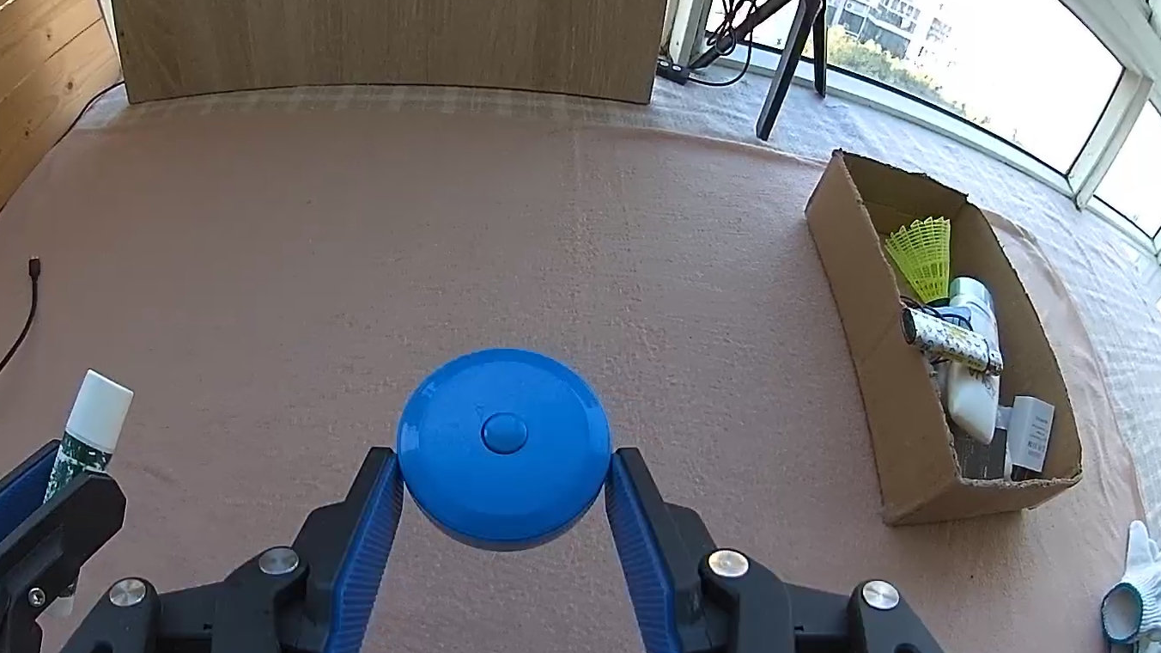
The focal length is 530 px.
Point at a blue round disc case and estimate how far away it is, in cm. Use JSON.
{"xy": [504, 460], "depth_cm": 11.3}
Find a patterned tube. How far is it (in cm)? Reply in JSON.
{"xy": [951, 339], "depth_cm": 20.4}
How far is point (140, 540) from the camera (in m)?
0.201
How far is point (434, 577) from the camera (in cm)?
20.9
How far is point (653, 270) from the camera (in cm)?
32.0
